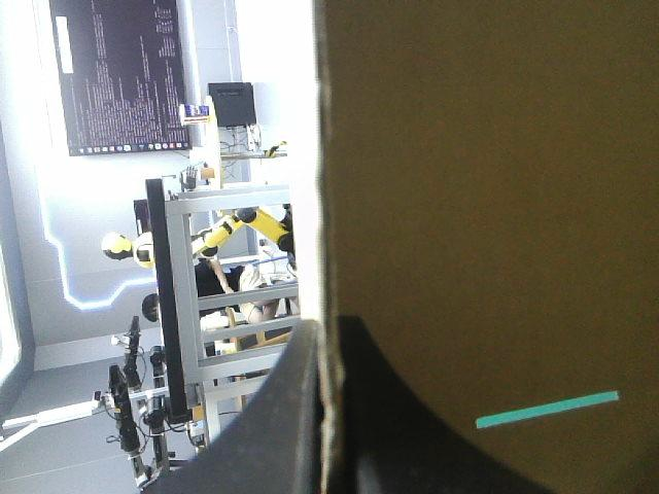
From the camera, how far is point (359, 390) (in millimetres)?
84

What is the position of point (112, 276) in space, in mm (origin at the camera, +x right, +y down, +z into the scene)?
(-1640, 422, 3953)

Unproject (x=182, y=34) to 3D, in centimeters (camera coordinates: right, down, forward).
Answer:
(-105.8, -139.3, 380.6)

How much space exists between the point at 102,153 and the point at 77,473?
216.2 cm

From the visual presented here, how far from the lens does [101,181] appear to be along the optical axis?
12.594 feet

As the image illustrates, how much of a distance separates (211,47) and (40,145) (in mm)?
1425

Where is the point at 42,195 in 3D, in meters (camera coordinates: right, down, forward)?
(-2.063, -0.195, 3.753)

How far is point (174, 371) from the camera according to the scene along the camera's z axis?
1202 mm

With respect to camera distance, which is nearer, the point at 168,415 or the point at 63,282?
the point at 168,415

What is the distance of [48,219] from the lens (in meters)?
3.792

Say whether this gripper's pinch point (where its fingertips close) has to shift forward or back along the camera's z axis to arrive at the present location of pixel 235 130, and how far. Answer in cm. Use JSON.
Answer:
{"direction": "forward", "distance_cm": 348.5}

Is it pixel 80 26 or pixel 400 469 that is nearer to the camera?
pixel 400 469

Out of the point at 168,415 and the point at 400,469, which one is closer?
the point at 400,469

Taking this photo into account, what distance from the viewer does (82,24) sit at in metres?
3.647

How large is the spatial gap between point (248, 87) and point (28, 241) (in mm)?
1982

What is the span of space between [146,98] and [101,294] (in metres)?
1.545

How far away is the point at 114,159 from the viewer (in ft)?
12.595

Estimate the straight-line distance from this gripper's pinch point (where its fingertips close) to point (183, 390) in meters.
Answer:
1.199

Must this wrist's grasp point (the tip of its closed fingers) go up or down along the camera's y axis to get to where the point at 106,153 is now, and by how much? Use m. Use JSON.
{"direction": "up", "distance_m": 0.539}

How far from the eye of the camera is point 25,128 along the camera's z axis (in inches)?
144.47

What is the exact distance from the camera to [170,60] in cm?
382.2

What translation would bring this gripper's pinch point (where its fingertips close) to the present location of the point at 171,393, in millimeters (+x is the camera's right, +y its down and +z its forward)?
(-363, 373, 1082)

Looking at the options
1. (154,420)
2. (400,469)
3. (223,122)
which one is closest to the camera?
(400,469)

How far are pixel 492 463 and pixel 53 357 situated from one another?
4424mm

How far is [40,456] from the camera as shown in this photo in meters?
2.908

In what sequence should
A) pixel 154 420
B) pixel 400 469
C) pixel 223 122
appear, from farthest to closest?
pixel 223 122
pixel 154 420
pixel 400 469

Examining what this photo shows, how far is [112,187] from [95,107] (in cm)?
59.6
